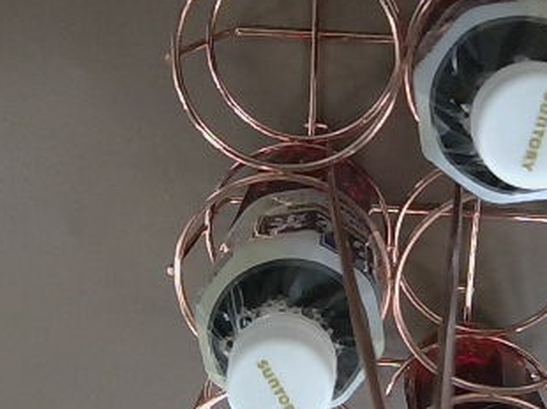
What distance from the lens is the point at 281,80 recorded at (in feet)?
1.380

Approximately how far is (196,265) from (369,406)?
0.412 feet

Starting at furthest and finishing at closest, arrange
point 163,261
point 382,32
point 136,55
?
1. point 163,261
2. point 136,55
3. point 382,32

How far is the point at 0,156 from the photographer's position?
1.511 ft

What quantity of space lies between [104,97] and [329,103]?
0.390 ft

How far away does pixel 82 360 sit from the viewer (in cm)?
49.0

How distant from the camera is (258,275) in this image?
0.283 m

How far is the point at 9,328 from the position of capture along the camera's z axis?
0.492 m

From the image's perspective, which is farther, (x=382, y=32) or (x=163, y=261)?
(x=163, y=261)

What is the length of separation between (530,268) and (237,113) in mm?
175

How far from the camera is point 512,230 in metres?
0.424

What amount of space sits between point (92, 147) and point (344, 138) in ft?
0.448

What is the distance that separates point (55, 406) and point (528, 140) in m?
0.362

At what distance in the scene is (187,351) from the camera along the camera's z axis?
477 millimetres

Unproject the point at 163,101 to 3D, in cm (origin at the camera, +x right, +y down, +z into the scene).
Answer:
(-5.7, -5.4, 43.6)

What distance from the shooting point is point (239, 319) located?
0.273 metres

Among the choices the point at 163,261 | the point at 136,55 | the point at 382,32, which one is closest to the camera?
the point at 382,32

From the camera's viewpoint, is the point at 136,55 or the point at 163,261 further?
the point at 163,261

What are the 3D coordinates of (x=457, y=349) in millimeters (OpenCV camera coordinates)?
(97, 77, 430)

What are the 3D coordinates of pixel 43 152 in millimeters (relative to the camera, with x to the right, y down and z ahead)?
(-124, -28, 456)

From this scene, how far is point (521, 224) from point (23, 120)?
0.888 feet

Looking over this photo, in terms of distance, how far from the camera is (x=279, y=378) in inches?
9.92
